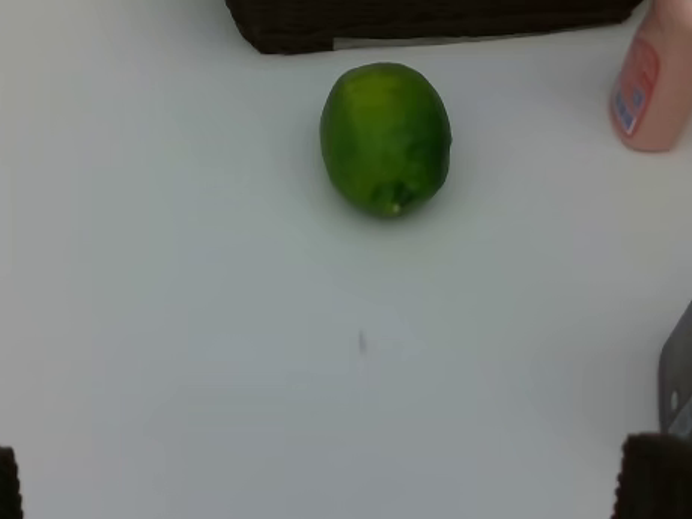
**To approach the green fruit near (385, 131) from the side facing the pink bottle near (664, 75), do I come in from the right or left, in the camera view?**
right

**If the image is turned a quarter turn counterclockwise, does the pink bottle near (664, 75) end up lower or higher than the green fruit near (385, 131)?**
higher

